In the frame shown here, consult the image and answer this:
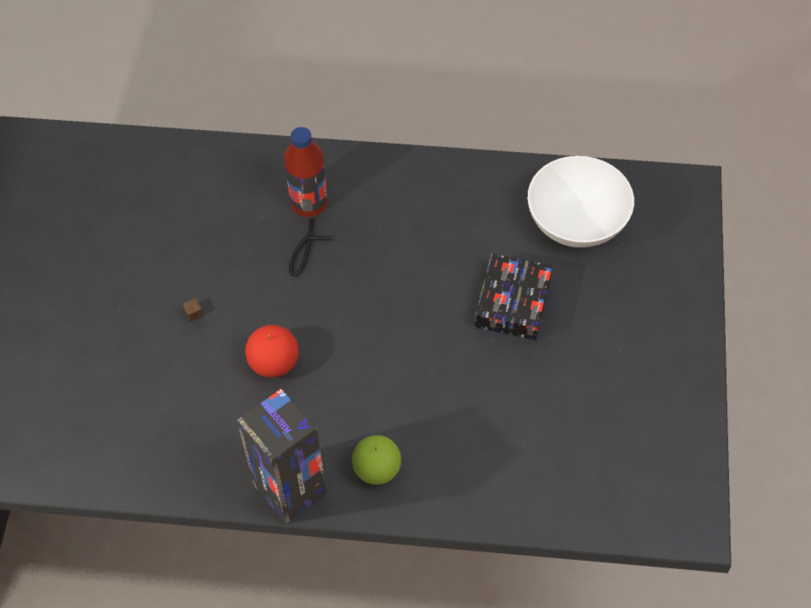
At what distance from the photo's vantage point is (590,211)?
2.15 metres

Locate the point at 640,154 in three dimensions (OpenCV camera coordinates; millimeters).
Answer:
(543, -346, 3187)

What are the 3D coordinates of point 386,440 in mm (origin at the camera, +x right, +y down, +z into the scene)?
(-26, 187, 1893)

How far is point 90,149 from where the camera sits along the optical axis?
2231 millimetres

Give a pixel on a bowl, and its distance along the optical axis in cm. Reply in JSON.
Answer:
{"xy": [580, 201], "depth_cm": 215.9}

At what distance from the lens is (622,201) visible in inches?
83.60

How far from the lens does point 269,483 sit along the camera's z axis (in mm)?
1812

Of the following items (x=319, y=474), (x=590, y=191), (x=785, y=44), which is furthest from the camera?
(x=785, y=44)

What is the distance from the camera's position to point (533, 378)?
6.569 ft

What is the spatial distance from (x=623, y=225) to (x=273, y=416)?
642mm

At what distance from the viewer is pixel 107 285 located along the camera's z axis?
2.10 metres

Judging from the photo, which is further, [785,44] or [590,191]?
[785,44]

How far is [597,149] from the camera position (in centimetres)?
319.5

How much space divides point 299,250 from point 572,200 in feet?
1.42

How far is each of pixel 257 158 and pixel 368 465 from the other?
600mm

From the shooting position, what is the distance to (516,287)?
203.9 centimetres

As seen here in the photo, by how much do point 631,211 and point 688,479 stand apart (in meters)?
0.42

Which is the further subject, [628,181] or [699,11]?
[699,11]
